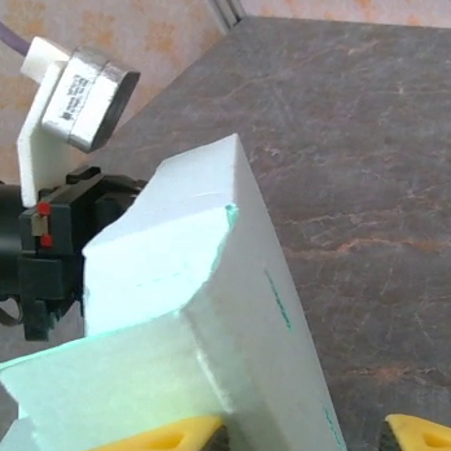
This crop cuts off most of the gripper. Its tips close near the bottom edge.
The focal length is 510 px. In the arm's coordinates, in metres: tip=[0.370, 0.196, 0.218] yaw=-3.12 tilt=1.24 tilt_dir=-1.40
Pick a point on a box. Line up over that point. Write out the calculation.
Box: at (232, 306)
Going straight down, the gripper lands: below the picture
Error right in the picture ≈ -0.008 m
Error up in the picture ≈ 0.020 m
Picture right, in the arm's axes = (cos(yaw), sin(yaw)) = (cos(-3.12), sin(-3.12)) = (-1.000, -0.022)
Picture up, in the arm's axes = (-sin(yaw), cos(yaw)) = (0.022, -1.000)
Move = error right · picture right + error up · picture up = -0.008 · (-1.000, -0.022) + 0.020 · (0.022, -1.000) = (0.008, -0.020) m
New position = tip + move = (0.370, 0.196) + (0.008, -0.020) = (0.378, 0.176) m
Length of the move = √(0.008² + (-0.020)²) = 0.022 m
Lined up before moving (within 0.02 m)? 0.022 ≥ 0.02, so no
